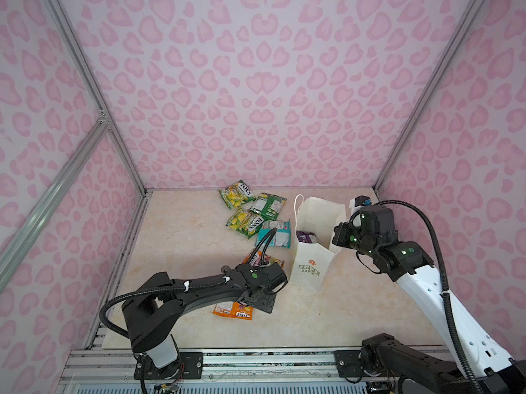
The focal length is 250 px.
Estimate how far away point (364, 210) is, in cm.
56.6
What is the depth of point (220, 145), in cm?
108.1
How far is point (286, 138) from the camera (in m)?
1.058
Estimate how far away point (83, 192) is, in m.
0.850
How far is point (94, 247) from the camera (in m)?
0.907
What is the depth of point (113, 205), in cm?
102.6
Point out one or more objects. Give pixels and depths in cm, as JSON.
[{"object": "aluminium base rail", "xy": [225, 370], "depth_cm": 73.7}, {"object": "yellow green Fox's bag", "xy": [237, 194], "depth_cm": 116.8}, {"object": "green yellow Fox's bag", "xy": [245, 222], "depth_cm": 105.3}, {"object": "green white snack bag", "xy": [270, 207], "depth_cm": 112.0}]
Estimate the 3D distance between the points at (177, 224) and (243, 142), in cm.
46.6
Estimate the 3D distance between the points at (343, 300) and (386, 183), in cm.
66.0
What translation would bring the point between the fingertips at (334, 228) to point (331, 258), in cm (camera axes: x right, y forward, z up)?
-2.9, -5.5, -8.4
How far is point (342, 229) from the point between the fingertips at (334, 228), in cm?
10.9
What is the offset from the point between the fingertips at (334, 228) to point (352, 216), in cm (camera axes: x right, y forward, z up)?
0.0, -13.2, 4.1
